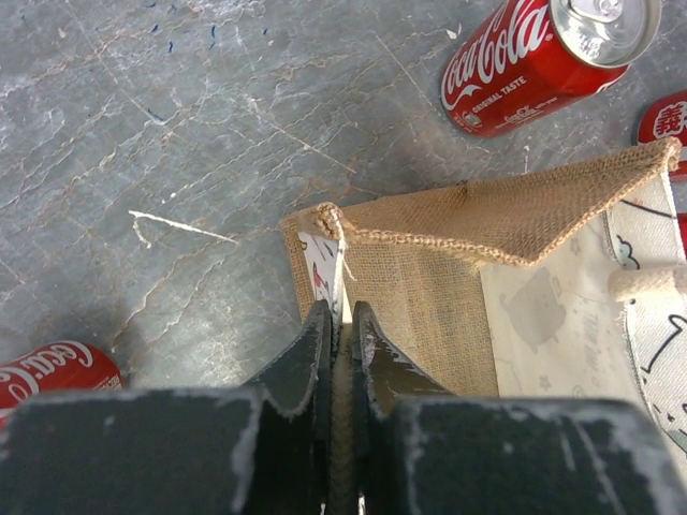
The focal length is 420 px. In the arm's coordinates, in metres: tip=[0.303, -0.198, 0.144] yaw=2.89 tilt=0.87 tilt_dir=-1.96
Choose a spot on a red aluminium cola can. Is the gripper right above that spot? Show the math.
Red aluminium cola can: pixel (540, 56)
Spot straight below the gripper: (316, 284)
Offset right in the image: about 0.093 m
Offset up in the image: about 0.108 m
Image right, in the arm's axes = (cos(yaw), sin(yaw)) = (cos(2.89), sin(2.89)) = (-0.969, 0.249)
Image up, in the arm's axes = (-sin(yaw), cos(yaw)) = (-0.249, -0.969)
Move = offset right * image right + offset up * image up = 0.093 * (-0.969, 0.249) + 0.108 * (-0.249, -0.969) = (-0.117, -0.081) m
Goal = tip + move = (0.303, -0.198) + (-0.117, -0.081) = (0.186, -0.279) m
Distance to move = sqrt((-0.117)^2 + (-0.081)^2) = 0.142 m
Lined up (within 0.02 m)? 0.142 >= 0.02, so no
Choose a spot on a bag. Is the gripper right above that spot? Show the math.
Bag: pixel (507, 283)
Spot straight below the gripper: (316, 284)
Offset right in the image: about 0.120 m
Offset up in the image: about -0.001 m
Image right, in the arm's axes = (cos(yaw), sin(yaw)) = (cos(2.89), sin(2.89)) = (-0.969, 0.249)
Image up, in the arm's axes = (-sin(yaw), cos(yaw)) = (-0.249, -0.969)
Move = offset right * image right + offset up * image up = 0.120 * (-0.969, 0.249) + (-0.001) * (-0.249, -0.969) = (-0.116, 0.031) m
Goal = tip + move = (0.303, -0.198) + (-0.116, 0.031) = (0.187, -0.167) m
Distance to move = sqrt((-0.116)^2 + 0.031^2) = 0.120 m
Lined up (within 0.02 m)? 0.120 >= 0.02, so no
